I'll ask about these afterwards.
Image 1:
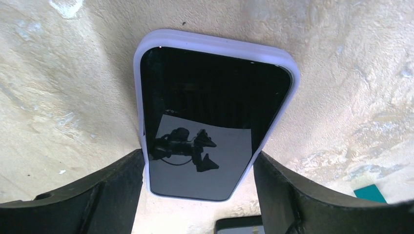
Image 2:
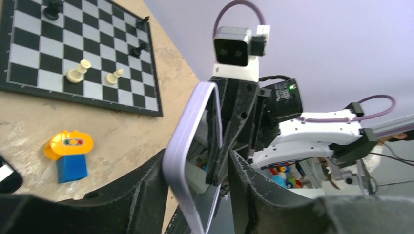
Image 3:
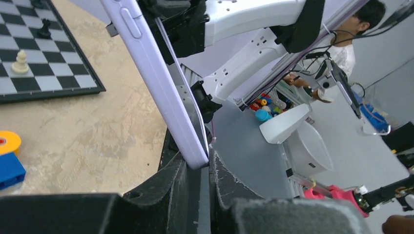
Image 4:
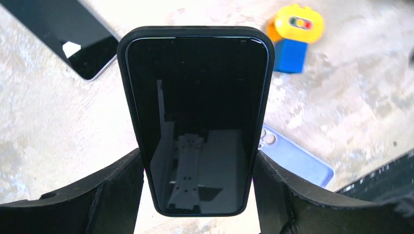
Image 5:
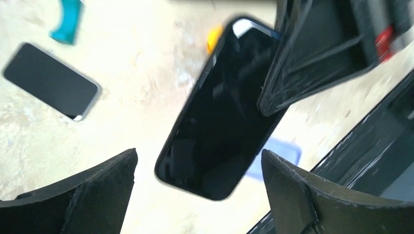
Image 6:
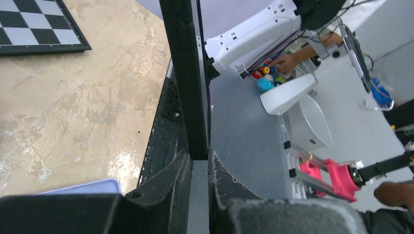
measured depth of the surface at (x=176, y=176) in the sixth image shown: 94 mm
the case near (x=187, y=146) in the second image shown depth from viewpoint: 108 mm
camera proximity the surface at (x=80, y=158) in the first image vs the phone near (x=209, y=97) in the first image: the phone near (x=209, y=97) in the first image
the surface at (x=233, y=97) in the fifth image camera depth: 156 mm
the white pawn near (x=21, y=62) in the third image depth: 377 mm
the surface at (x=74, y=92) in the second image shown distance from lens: 385 mm
